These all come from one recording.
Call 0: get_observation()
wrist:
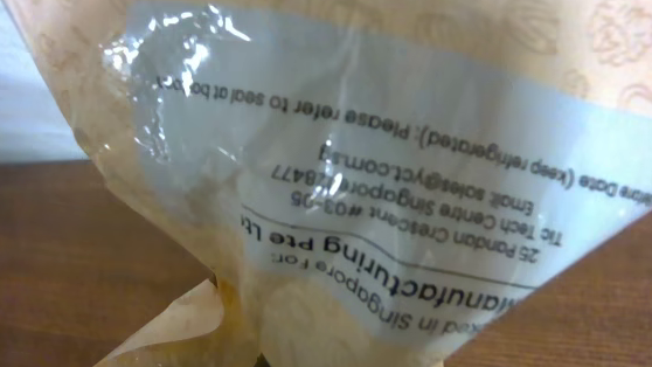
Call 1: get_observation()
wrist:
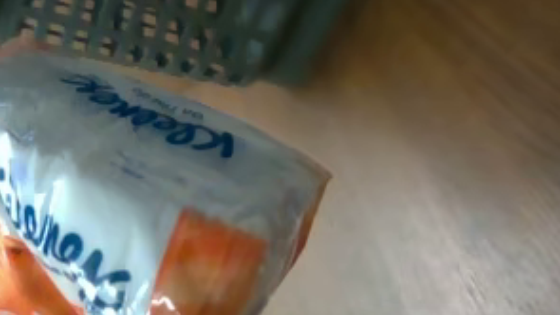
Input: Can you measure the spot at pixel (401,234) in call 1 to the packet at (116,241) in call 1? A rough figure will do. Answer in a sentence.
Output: The spot at pixel (401,234) in call 1 and the packet at (116,241) in call 1 are 12 inches apart.
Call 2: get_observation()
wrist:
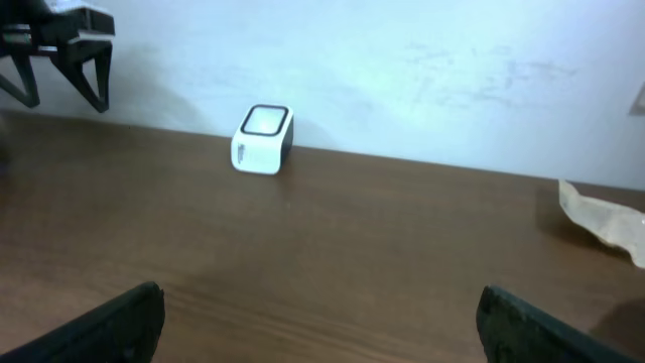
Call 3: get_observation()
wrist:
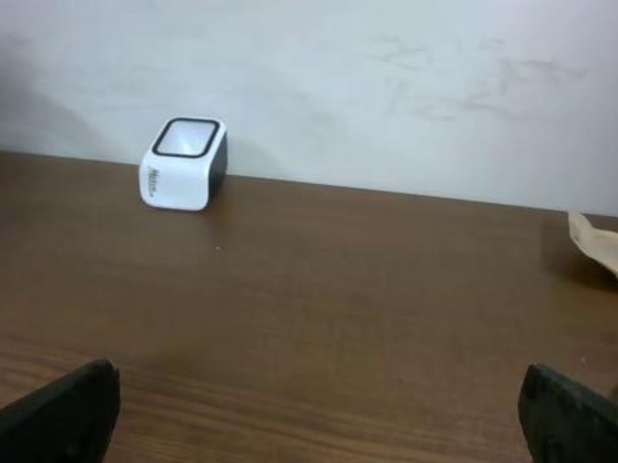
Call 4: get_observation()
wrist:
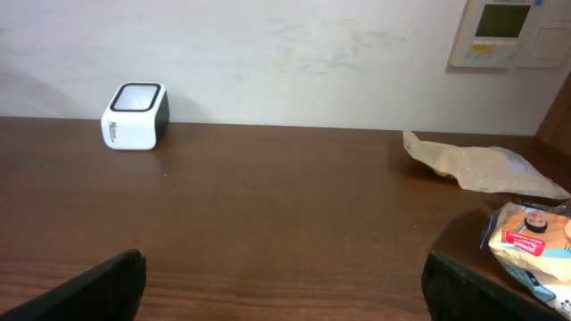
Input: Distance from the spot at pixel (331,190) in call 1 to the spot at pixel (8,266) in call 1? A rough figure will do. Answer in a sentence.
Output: The actual distance between the spot at pixel (8,266) in call 1 and the spot at pixel (331,190) in call 1 is close to 14 inches.
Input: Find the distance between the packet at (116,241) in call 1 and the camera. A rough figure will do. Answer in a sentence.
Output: Seen from the camera, the packet at (116,241) in call 1 lies at a depth of 3 inches.
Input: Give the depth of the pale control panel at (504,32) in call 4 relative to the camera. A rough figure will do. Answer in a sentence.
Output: The distance from the camera to the pale control panel at (504,32) in call 4 is 21 inches.
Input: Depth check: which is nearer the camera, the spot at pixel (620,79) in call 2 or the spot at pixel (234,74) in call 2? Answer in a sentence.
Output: Comparing how far the spot at pixel (620,79) in call 2 and the spot at pixel (234,74) in call 2 are from the camera, the nearer is the spot at pixel (620,79) in call 2.
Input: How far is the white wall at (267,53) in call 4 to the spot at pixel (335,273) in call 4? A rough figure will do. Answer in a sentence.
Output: Measured point to point, the white wall at (267,53) in call 4 and the spot at pixel (335,273) in call 4 are 17 inches apart.
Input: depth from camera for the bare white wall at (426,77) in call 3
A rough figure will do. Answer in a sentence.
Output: The bare white wall at (426,77) in call 3 sits 21 inches from the camera.
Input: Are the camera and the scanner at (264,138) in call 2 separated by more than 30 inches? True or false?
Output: false
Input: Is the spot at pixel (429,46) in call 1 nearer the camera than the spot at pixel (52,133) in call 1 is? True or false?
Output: false
